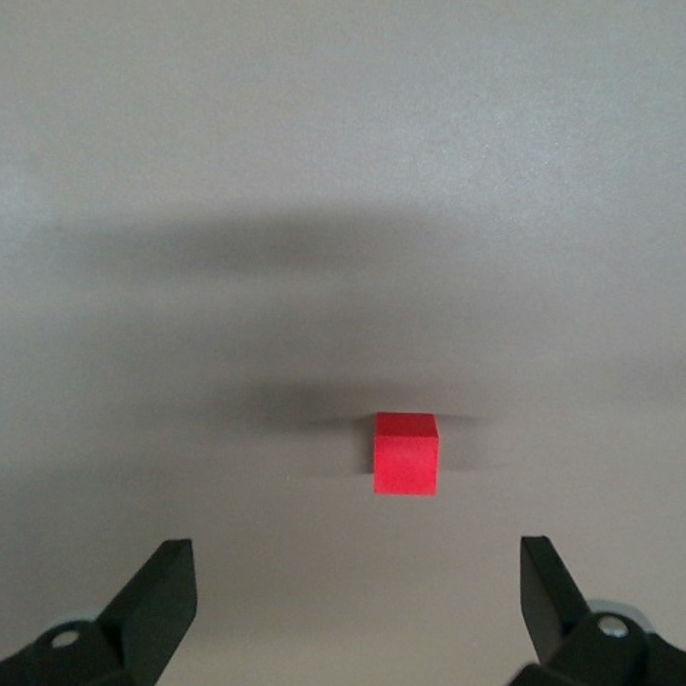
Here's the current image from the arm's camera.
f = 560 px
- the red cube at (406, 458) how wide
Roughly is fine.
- I'd put it at 3 centimetres.
